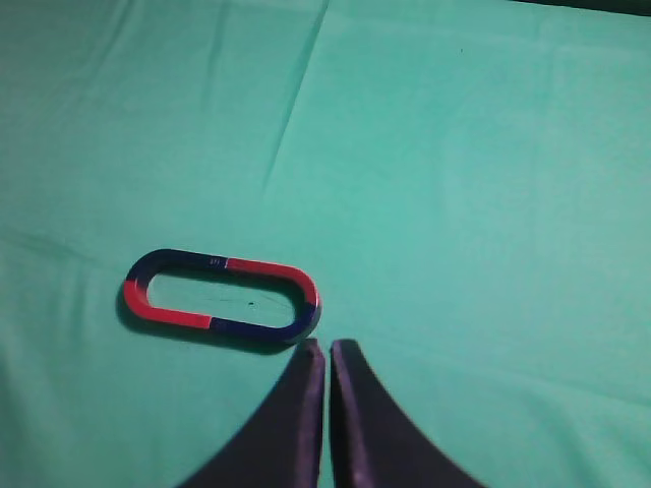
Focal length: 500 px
<question>Quick sanity check: is the red magnet at (153, 311) closer than 40 centimeters to the end effector tips? Return a boolean.</question>
<answer>True</answer>
